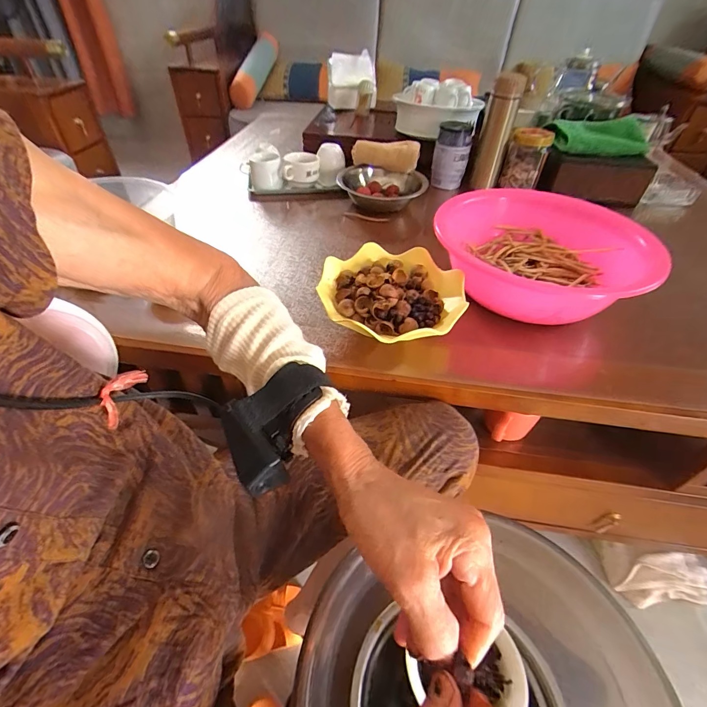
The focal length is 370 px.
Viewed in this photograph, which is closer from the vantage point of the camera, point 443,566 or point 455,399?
point 443,566

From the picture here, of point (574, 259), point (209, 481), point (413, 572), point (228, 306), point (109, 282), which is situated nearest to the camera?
point (413, 572)

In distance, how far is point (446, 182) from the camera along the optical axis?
0.929 m

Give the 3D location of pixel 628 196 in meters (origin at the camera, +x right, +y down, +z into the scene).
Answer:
(0.647, -0.371, 0.872)

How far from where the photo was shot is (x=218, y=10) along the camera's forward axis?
2.079 metres

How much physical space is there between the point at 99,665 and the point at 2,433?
0.159m

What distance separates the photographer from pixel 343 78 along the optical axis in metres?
1.169

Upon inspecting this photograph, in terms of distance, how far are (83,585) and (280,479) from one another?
139 mm

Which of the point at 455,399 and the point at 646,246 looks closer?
the point at 455,399

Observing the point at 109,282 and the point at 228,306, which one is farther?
the point at 228,306

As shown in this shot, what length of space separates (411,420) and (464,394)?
0.084m

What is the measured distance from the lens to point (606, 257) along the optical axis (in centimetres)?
58.1

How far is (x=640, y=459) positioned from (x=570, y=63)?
1181 millimetres

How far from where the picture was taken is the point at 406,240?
0.826 meters

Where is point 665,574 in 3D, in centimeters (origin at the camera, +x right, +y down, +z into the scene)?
(61.3, 43.4, 73.7)

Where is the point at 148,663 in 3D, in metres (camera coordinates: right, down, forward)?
(-0.139, 0.210, 0.253)

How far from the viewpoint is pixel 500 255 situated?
0.646 m

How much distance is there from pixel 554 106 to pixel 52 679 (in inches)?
54.51

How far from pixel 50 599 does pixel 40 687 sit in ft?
0.175

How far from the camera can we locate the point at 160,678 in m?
0.252

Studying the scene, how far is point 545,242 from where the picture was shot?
2.113ft

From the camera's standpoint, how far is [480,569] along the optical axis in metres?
0.193

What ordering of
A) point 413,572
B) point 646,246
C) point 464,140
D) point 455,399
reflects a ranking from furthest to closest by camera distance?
point 464,140 > point 646,246 > point 455,399 > point 413,572
